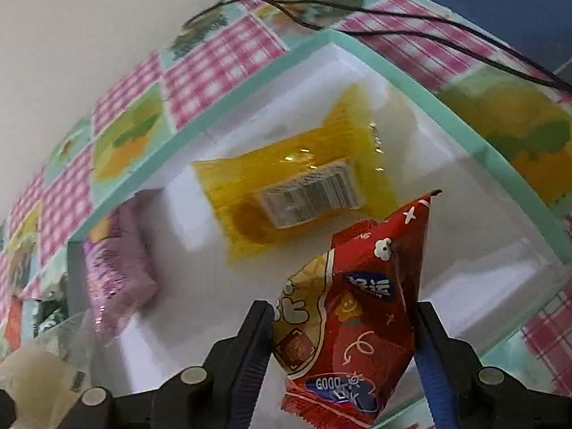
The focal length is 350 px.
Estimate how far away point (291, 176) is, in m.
0.159
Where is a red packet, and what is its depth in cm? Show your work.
Pixel: (342, 333)
Endpoints: (278, 300), (410, 321)
Apparent size = sqrt((410 - 278)^2 + (321 - 300)^2) = 134 px
Actual size ≈ 4.2 cm
Distance from the camera = focal length * actual size / apparent size = 350 * 4.2 / 134 = 11.0 cm
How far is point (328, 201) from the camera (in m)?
0.161
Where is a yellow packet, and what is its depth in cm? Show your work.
Pixel: (266, 194)
Endpoints: (214, 212), (380, 146)
Apparent size = sqrt((380 - 214)^2 + (212 - 146)^2) = 179 px
Actual size ≈ 9.1 cm
Distance from the camera = focal length * actual size / apparent size = 350 * 9.1 / 179 = 17.8 cm
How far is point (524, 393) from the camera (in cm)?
6.6
